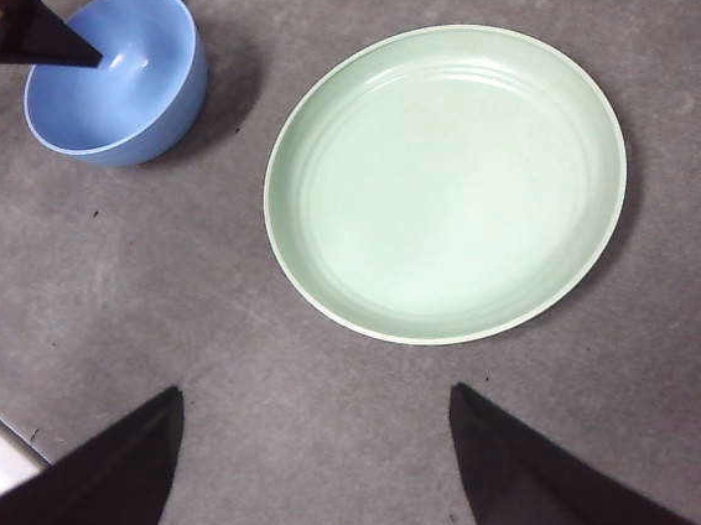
Query: Would you mind estimating how wide the plate at (x=447, y=178) is? Tell me briefly.
Result: Around 0.200 metres across.
Query: The bowl at (x=120, y=78) from the plate at (x=447, y=178), distance? Tell me briefly.
Result: The distance is about 0.269 metres.
Query: In this picture, how far from the camera is the plate at (x=447, y=178)? Tell me briefly.
Result: Estimated at 0.340 metres.
